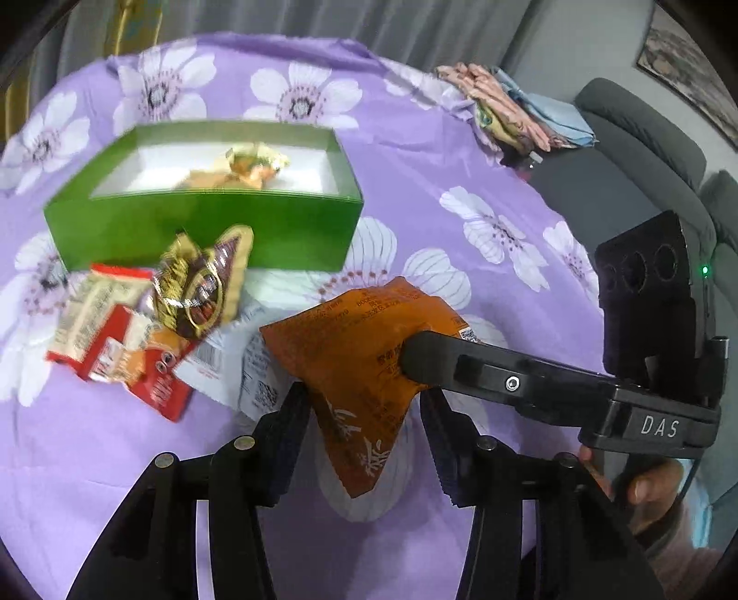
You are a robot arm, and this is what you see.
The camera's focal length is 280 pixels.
### Looking at this photo, what's the depth of the surface at (319, 549)?
103 mm.

### Of the two, the gold-wrapped snack near (249, 164) and the brown-and-gold packet near (202, 281), which one is farther back?
The gold-wrapped snack.

### What is the depth value of the surface at (463, 482)?
63 mm.

